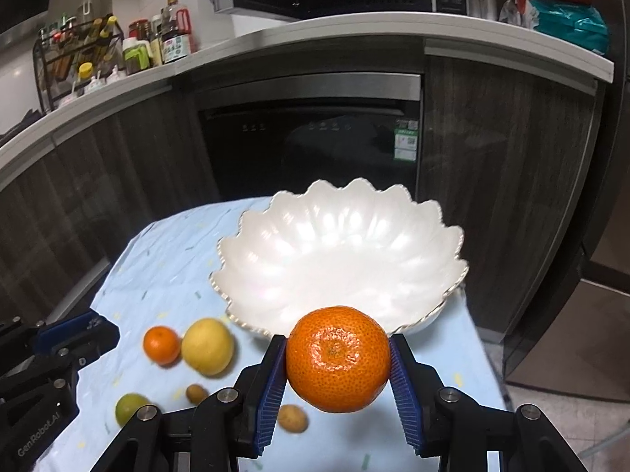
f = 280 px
The span of the tangerine located at x=337, y=351 from edge to edge is 0.039 m.
Between the tangerine located at x=337, y=351 and the bowl located at x=365, y=248, the one closer to the camera is the tangerine.
